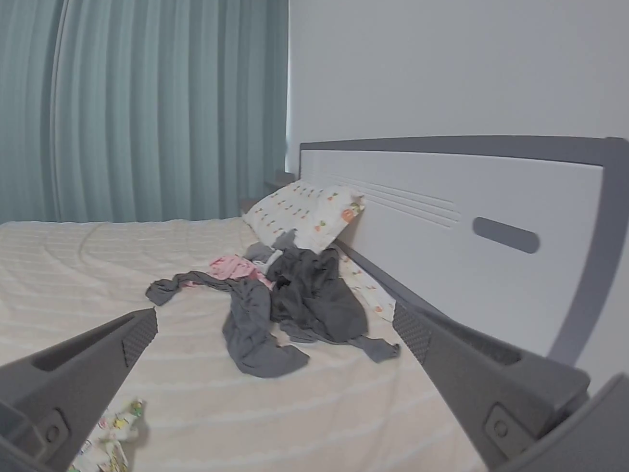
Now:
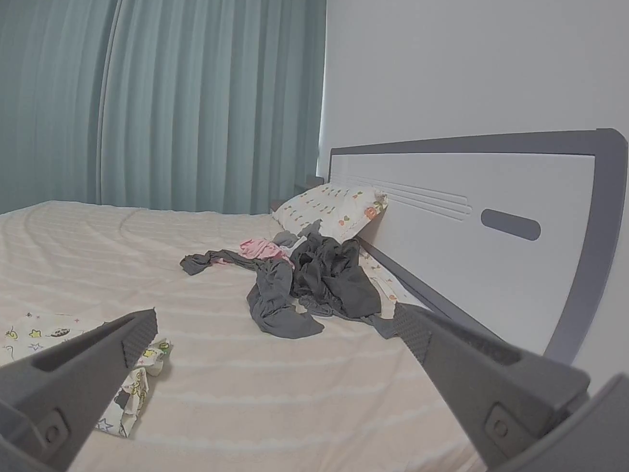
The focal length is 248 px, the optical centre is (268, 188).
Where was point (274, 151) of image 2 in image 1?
[240, 149]
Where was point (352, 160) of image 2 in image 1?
[324, 156]
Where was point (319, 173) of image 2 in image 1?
[288, 169]
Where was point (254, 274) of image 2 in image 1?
[228, 297]
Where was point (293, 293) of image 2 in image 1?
[272, 318]
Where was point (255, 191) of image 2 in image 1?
[222, 191]
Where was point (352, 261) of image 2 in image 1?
[332, 272]
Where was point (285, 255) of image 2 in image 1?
[260, 273]
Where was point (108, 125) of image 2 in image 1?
[61, 134]
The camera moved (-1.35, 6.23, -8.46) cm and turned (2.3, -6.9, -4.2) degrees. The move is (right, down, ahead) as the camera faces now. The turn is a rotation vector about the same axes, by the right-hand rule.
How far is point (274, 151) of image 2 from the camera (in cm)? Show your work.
Match in image 1: (240, 149)
Lens distortion: small
With the camera's turn undone = (240, 149) rotated by (-2.3, 6.9, 4.2) degrees = (273, 159)
Disparity in y = 159 − 151 = 8 px, too small to triangulate
Estimated depth ≈ 194.9 cm
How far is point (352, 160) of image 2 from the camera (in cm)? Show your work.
Match in image 1: (324, 156)
Lens distortion: small
With the camera's turn undone = (324, 156) rotated by (-2.3, 6.9, 4.2) degrees = (358, 171)
Disparity in y = 171 − 160 = 11 px
Pixels from centre = 171 − 188 = -17 px
Depth = (focal length × move down − pixels from centre × move ahead) ÷ disparity = (248 × 6.23 − (-17) × (-8.46)) ÷ 11 = (1545.04 − 143.82) ÷ 11 = 1401.22 ÷ 11 = 127.4 cm
